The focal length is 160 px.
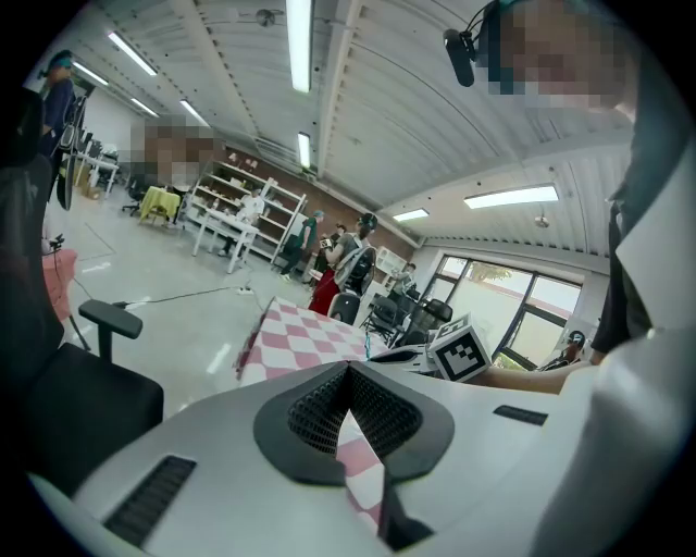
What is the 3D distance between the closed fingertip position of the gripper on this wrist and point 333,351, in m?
0.491

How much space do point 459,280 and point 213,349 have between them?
179.31 inches

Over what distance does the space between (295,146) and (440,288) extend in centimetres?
505.8

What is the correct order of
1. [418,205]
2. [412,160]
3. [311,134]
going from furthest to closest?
[418,205], [311,134], [412,160]

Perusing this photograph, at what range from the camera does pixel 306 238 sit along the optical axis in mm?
3265

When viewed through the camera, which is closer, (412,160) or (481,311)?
(412,160)

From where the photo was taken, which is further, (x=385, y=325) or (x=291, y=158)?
(x=291, y=158)

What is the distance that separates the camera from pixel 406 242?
16.399 feet

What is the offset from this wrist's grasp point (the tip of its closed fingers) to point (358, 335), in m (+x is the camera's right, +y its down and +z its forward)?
(0.051, 0.223, 0.670)

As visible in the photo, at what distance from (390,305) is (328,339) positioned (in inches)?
95.96

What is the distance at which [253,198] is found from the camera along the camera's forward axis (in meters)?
2.673

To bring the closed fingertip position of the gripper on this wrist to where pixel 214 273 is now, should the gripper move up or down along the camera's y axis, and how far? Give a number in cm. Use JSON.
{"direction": "up", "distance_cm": 14.0}

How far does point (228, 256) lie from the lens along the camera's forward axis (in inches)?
114.40

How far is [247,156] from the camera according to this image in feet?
11.680

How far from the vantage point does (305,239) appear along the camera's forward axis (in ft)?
10.705

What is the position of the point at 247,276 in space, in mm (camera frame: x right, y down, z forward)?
(-1714, -45, 2598)

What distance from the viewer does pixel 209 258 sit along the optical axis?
7.738ft

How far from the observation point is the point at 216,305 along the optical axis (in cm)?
151.7

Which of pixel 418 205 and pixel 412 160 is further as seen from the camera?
pixel 418 205

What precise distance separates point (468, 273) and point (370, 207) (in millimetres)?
3167

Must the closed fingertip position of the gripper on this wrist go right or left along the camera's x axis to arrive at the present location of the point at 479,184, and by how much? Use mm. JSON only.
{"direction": "right", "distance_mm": 1847}

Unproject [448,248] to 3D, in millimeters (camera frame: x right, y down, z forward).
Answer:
(2697, -817, 3894)

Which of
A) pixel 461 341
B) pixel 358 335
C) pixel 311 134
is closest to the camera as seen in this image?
pixel 461 341

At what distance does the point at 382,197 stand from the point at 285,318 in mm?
4153

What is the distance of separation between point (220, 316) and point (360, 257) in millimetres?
1502

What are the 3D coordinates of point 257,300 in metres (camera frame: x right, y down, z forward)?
(-1.224, 0.294, 2.086)

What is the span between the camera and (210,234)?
11.305 feet
